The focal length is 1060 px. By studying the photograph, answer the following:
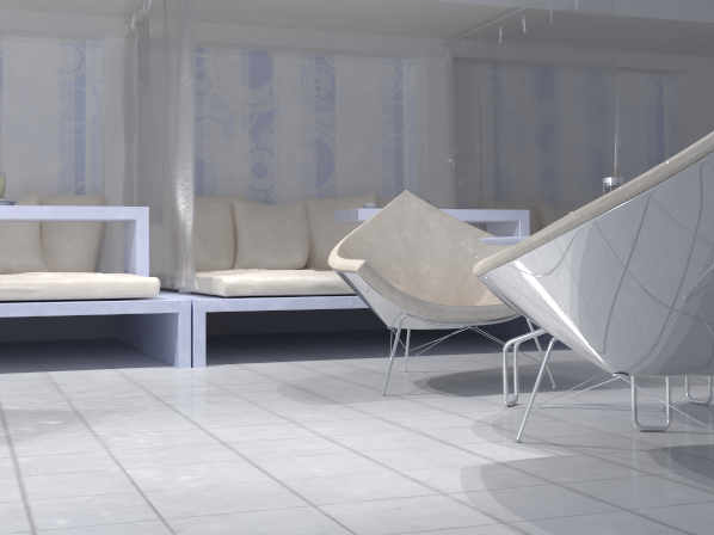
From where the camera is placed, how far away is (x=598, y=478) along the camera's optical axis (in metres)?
2.32

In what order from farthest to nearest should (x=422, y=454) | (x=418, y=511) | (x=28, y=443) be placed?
(x=28, y=443), (x=422, y=454), (x=418, y=511)

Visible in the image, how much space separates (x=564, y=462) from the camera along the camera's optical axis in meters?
2.49

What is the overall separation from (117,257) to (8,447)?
3.90m

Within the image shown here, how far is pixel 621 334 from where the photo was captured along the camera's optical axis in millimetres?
2345

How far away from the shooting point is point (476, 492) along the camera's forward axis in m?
2.18

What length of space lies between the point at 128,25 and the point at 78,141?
87 centimetres

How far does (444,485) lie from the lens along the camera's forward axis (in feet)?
7.39

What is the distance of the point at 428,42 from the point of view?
7295 millimetres

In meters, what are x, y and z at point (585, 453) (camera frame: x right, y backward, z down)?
(0.55, -2.61, 0.45)

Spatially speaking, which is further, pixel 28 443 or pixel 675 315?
pixel 28 443

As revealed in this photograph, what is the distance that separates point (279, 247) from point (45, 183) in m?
1.52

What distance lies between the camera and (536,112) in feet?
20.4

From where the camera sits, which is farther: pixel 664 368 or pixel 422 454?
pixel 422 454

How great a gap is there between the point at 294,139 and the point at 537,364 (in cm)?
302

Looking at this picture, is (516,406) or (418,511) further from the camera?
(516,406)

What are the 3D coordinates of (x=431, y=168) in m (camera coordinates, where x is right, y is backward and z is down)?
(0.52, -7.31, -0.68)

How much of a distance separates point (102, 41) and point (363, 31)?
172 centimetres

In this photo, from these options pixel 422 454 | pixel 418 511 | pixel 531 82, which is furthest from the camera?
pixel 531 82

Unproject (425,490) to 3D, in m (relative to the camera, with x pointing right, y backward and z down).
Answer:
(0.14, -2.21, 0.45)

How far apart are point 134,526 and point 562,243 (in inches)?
41.2

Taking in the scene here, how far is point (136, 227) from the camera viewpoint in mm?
5384

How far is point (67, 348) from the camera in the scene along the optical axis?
5.79 meters
